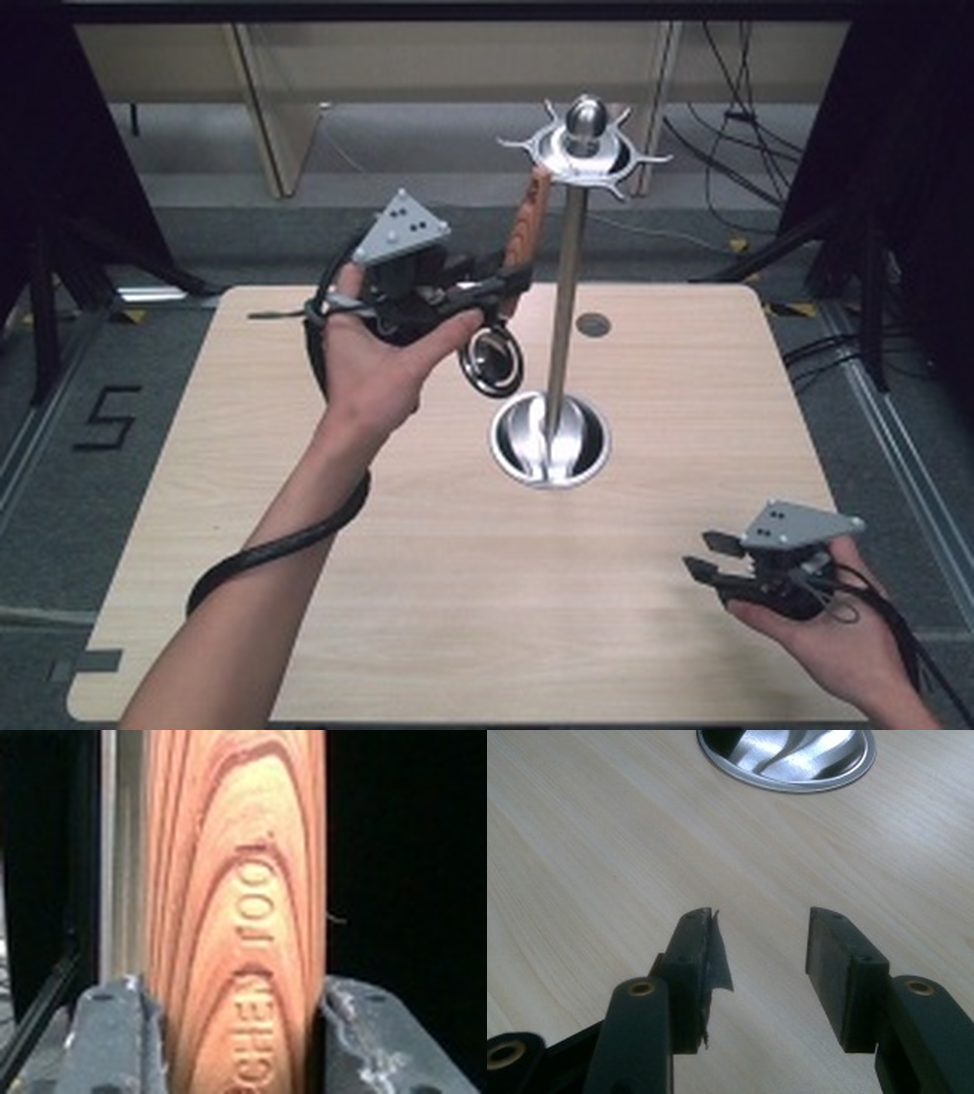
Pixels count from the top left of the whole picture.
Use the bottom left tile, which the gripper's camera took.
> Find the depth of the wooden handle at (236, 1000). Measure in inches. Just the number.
4.0
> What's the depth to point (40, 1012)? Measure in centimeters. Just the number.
150.9
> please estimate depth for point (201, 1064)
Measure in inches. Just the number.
4.0
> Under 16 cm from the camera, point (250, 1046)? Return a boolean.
true
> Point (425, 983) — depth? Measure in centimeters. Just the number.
118.6
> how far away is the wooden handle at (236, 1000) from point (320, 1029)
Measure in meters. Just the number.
0.014
